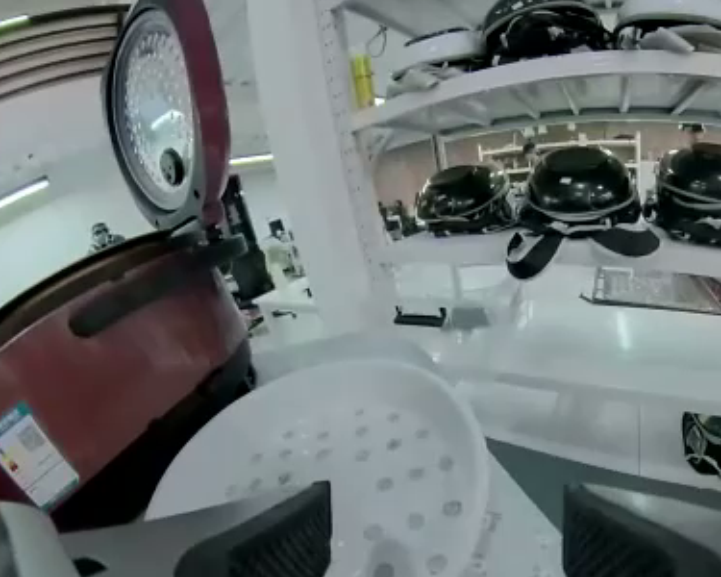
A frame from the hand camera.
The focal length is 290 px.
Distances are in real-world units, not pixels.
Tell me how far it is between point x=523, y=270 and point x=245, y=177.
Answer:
7.028 metres
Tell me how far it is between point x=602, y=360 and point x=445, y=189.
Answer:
0.770 metres
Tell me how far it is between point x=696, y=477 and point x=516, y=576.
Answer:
1.294 metres
